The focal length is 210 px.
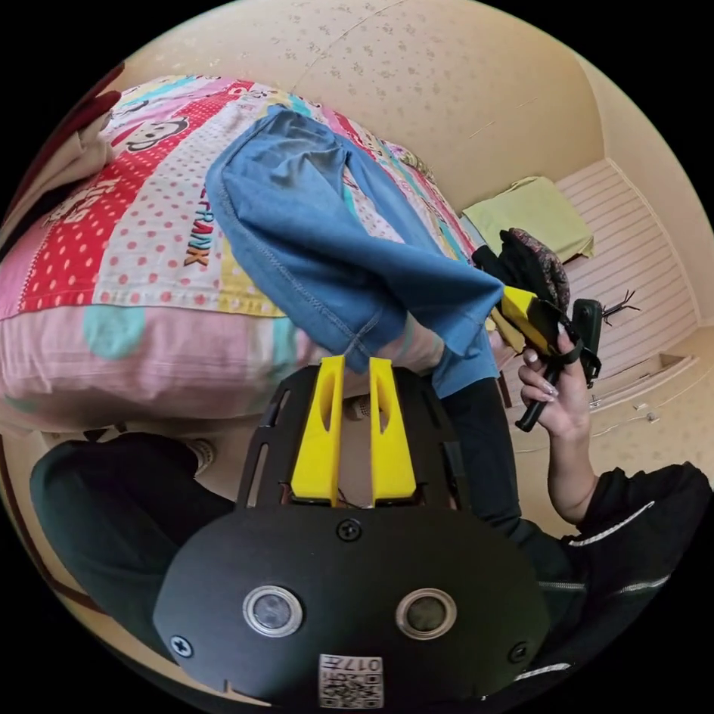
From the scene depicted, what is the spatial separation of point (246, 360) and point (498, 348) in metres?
1.006

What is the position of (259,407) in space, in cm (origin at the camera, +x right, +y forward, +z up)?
(-15.1, 30.6, -7.7)

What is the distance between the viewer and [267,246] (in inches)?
9.24

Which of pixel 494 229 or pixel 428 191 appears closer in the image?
pixel 428 191

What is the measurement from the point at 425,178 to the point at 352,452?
2.343m

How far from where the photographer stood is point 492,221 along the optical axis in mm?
2039

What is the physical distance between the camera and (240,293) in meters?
0.211

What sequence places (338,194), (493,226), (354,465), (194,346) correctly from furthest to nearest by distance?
(493,226) → (354,465) → (338,194) → (194,346)

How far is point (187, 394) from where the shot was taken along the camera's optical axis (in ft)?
0.657

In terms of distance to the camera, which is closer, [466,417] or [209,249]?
[209,249]

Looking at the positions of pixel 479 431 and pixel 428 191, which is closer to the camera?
pixel 479 431

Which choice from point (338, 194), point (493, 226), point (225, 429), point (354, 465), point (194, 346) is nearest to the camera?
point (194, 346)

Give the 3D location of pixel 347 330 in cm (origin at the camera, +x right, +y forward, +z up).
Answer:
(-1.3, 28.8, 3.6)

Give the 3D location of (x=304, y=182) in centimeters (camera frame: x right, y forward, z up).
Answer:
(-10.7, 33.9, 35.1)

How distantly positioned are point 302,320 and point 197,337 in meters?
0.123

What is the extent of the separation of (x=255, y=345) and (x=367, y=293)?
175 mm

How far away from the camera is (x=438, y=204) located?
1.265m

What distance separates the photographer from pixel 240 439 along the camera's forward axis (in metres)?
0.772

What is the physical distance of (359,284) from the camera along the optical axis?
300 mm

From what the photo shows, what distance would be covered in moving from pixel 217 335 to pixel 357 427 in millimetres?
1083

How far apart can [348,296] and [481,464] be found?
474 millimetres

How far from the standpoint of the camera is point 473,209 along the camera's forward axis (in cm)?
219.2

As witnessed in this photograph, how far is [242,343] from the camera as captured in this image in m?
0.217
